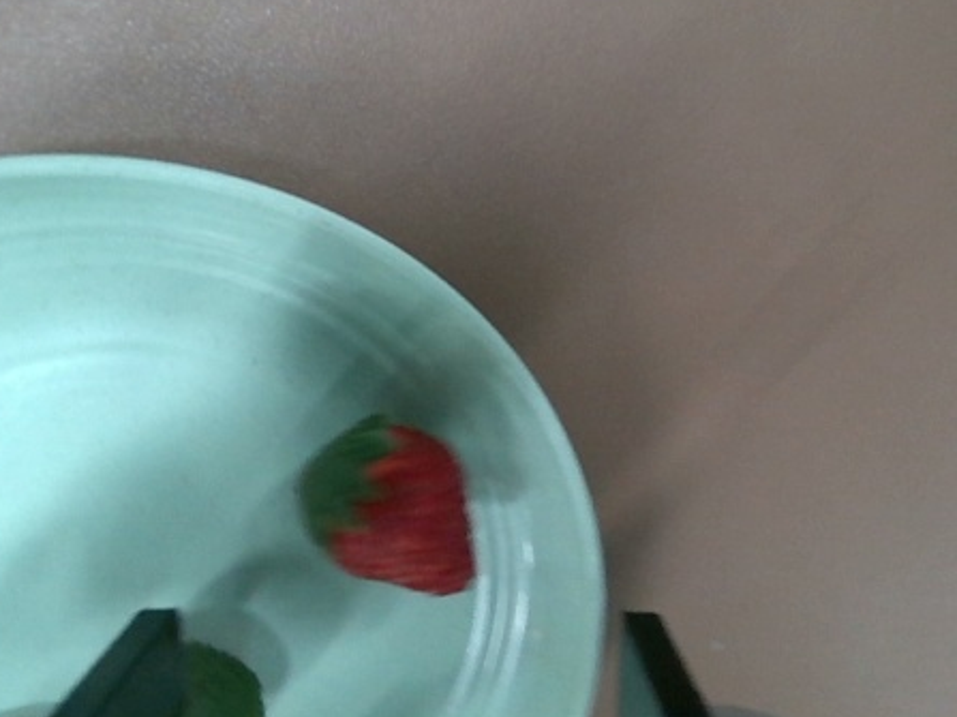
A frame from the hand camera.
To bring the tool in line with the pale mint-green plate located at (54, 377), nudge it left.
From where the picture was taken, the strawberry located at (384, 491) is about sixteen centimetres away.
Lining up the fingers on the strawberry located at (384, 491) means moving them zero centimetres left and three centimetres up.
The gripper's vertical error to the pale mint-green plate located at (54, 377), expressed in its own frame, is five centimetres up.
